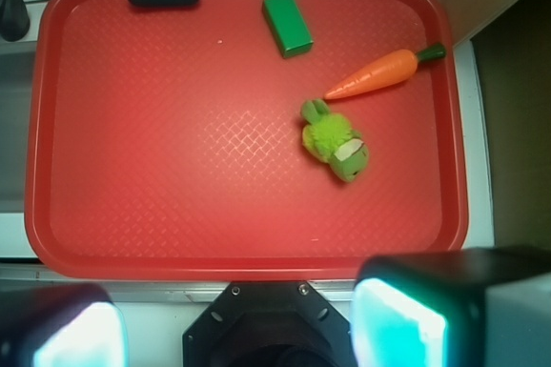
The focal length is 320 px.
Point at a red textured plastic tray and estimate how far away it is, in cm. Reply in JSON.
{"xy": [49, 148], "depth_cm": 29.7}
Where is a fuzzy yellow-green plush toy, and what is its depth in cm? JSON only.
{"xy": [334, 142], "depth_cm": 27.5}
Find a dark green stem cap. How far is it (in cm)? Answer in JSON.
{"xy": [431, 53], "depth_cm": 29.7}
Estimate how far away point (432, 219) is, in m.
0.301
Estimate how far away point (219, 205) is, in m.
0.297
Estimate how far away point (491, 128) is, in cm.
30.9
